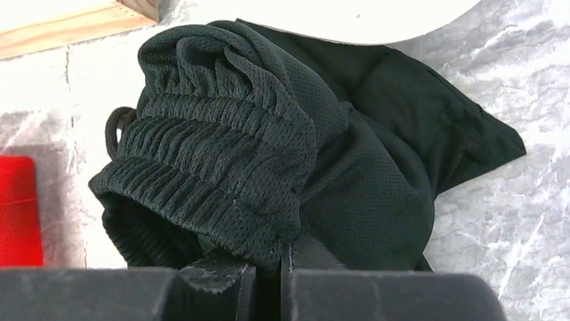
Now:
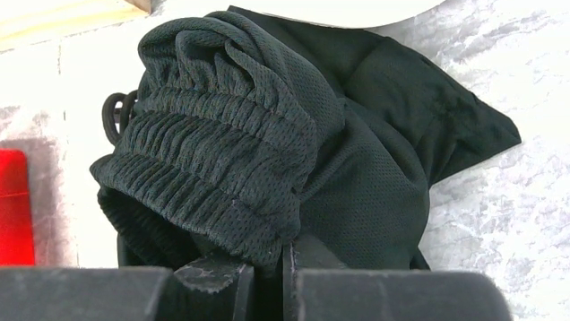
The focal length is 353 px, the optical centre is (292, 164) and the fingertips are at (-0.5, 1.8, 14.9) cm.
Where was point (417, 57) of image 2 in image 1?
[423, 69]
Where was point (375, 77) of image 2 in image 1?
[382, 89]
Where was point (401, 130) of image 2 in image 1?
[408, 140]
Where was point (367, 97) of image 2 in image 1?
[375, 108]
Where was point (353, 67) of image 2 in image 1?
[361, 80]
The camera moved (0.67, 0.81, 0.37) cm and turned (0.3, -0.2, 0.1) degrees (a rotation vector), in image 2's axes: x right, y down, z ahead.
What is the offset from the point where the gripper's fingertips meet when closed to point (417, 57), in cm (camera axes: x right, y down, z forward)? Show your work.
Same point in image 1: (423, 69)
Lens distortion: small
Without the rotation = (423, 69) rotated by (-0.3, 0.2, -0.1) degrees = (424, 71)
Shift in y = 71 - 57 = 14 px
Pixels from centre = 71 - 164 = -93 px
Depth = (focal length * move down - pixels from centre * move ahead) / shift = (353 * 0.81 - (-93) * 0.37) / 14 = (285.93 - (-34.41)) / 14 = 320.34 / 14 = 22.9 cm
Right of the camera = (x - centre x) * depth / focal length = (417 - 292) * 22.9 / 353 = 8.1 cm
Down from the camera = (y - centre y) * depth / focal length = (57 - 164) * 22.9 / 353 = -6.9 cm
Offset = (right, down, depth) - fingertips = (8.1, -6.9, 22.9) - (-0.5, 1.8, 14.9) = (8.6, -8.7, 8.0) cm
Between the fingers? no
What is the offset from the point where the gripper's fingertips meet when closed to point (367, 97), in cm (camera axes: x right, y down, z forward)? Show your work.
Same point in image 1: (375, 108)
Lens distortion: small
Without the rotation = (375, 108) rotated by (-0.3, 0.2, -0.1) degrees = (376, 110)
Shift in y = 110 - 97 = 13 px
Pixels from centre = 110 - 164 = -54 px
Depth = (focal length * move down - pixels from centre * move ahead) / shift = (353 * 0.81 - (-54) * 0.37) / 13 = (285.93 - (-19.98)) / 13 = 305.91 / 13 = 23.5 cm
Right of the camera = (x - centre x) * depth / focal length = (367 - 292) * 23.5 / 353 = 5.0 cm
Down from the camera = (y - centre y) * depth / focal length = (97 - 164) * 23.5 / 353 = -4.5 cm
Offset = (right, down, depth) - fingertips = (5.0, -4.5, 23.5) - (-0.5, 1.8, 14.9) = (5.5, -6.3, 8.6) cm
Between the fingers? no
